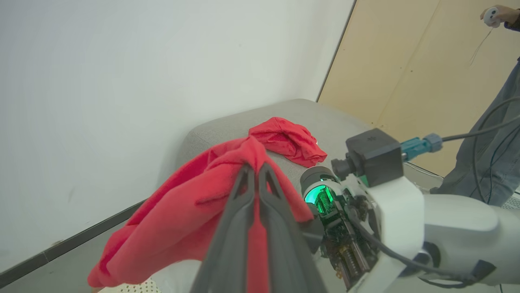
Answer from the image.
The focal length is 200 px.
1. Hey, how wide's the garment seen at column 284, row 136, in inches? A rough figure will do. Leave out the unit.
4
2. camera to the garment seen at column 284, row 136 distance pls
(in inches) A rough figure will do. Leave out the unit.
21
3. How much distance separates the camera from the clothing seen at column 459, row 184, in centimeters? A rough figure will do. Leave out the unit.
86
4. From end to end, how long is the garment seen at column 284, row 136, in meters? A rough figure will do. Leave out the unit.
0.20
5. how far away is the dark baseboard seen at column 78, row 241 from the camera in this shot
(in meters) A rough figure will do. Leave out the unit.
0.53
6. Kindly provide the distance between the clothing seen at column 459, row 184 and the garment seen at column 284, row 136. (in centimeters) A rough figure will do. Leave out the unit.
94
